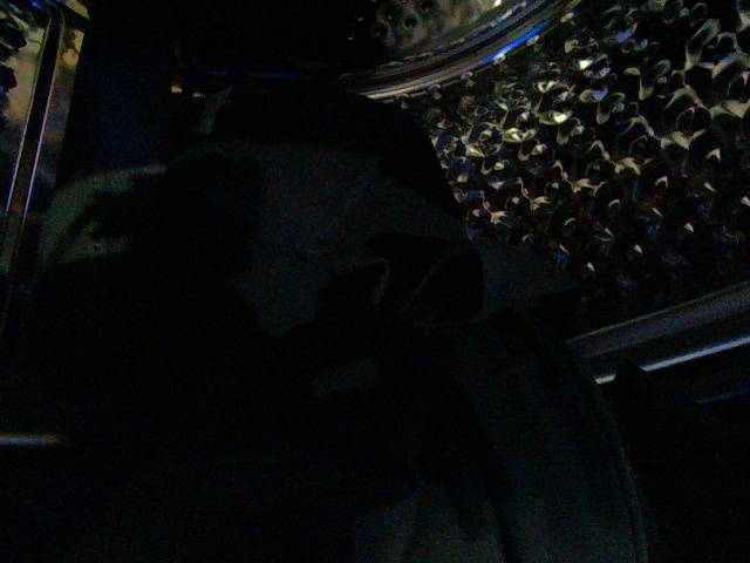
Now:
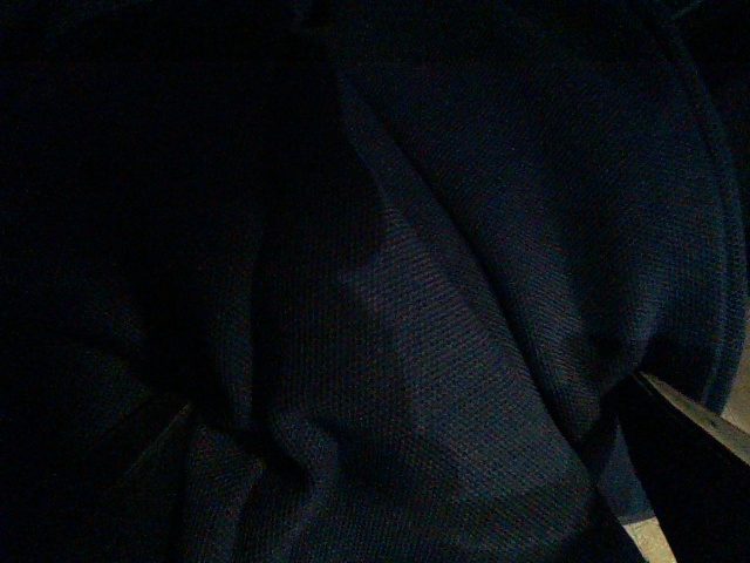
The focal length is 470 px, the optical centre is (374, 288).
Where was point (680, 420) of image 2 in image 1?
on the gripper
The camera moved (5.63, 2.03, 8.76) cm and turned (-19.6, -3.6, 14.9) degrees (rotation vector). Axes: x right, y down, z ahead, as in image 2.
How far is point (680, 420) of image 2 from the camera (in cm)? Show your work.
Match in image 1: it moves with the camera, so can't triangulate
Depth by eye: about 8.0 cm
